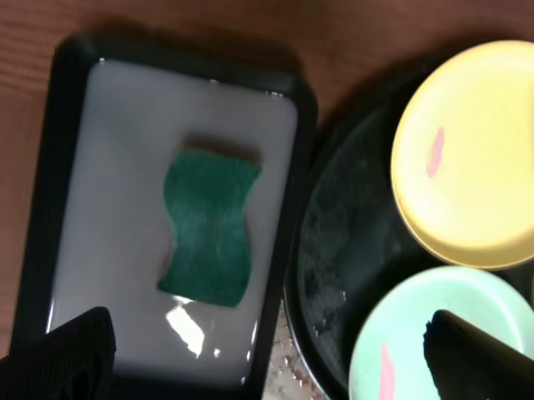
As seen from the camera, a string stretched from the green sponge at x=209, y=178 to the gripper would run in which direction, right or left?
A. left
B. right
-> B
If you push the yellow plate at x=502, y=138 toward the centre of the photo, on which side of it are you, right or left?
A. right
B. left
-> A
